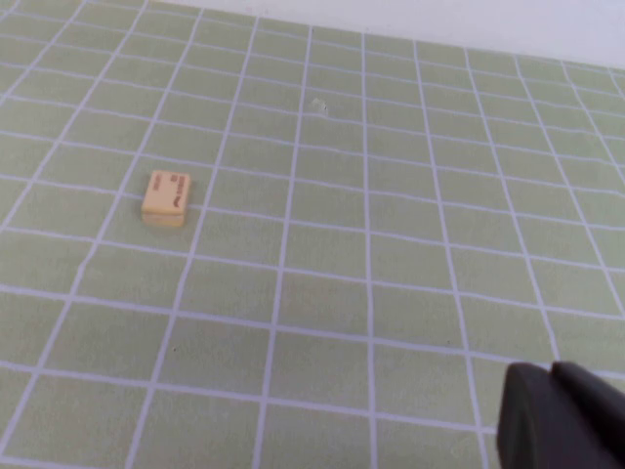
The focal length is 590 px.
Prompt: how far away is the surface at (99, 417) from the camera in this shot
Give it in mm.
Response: The surface at (99, 417) has a depth from the camera of 244 mm.

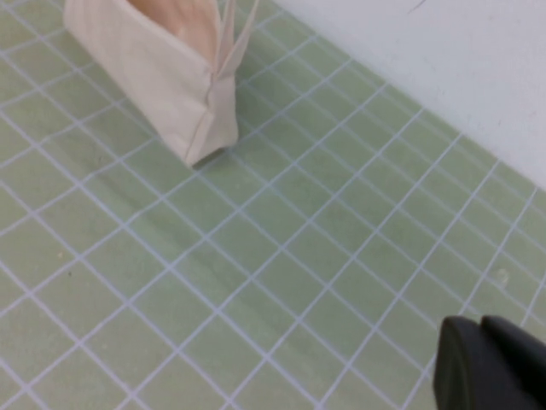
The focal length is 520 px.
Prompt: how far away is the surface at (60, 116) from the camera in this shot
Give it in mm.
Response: The surface at (60, 116) has a depth from the camera of 429 mm.

